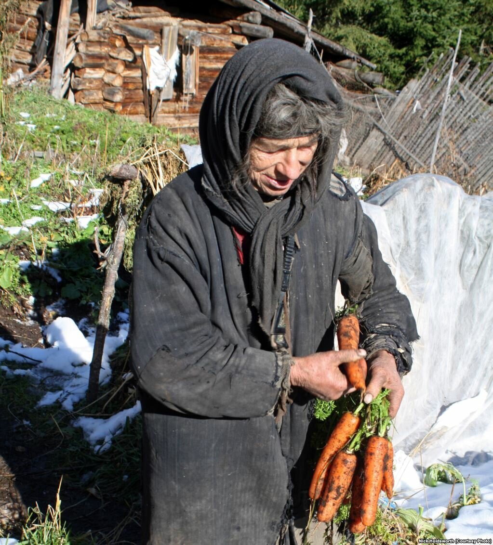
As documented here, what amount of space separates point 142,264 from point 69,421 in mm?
2594

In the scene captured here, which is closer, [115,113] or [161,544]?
[161,544]

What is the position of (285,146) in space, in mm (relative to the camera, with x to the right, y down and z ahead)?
(102, -336, 1499)

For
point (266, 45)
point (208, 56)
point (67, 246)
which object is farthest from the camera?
point (208, 56)

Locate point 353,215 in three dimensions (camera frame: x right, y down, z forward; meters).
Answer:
(0.34, -0.18, 1.82)

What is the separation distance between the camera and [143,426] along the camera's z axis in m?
1.64

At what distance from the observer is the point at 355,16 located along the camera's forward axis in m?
19.4

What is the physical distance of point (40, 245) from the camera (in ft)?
17.2

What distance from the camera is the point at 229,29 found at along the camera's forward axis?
1140cm

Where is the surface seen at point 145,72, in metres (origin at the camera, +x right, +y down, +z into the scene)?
(-1.86, -3.69, 10.43)

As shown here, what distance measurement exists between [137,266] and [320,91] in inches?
26.2

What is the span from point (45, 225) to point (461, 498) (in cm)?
426

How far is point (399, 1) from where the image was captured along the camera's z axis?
18.4 m

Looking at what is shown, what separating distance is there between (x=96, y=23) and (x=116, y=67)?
2.56 feet

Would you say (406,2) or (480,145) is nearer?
(480,145)

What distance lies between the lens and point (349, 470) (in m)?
1.83

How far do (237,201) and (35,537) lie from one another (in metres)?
1.90

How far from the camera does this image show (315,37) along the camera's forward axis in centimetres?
1222

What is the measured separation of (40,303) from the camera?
4.93m

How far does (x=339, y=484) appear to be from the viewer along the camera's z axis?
5.95ft

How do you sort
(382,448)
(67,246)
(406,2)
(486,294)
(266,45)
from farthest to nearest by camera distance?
1. (406,2)
2. (67,246)
3. (486,294)
4. (382,448)
5. (266,45)

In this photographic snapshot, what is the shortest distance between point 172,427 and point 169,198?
0.64m

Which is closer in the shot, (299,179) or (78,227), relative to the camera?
(299,179)
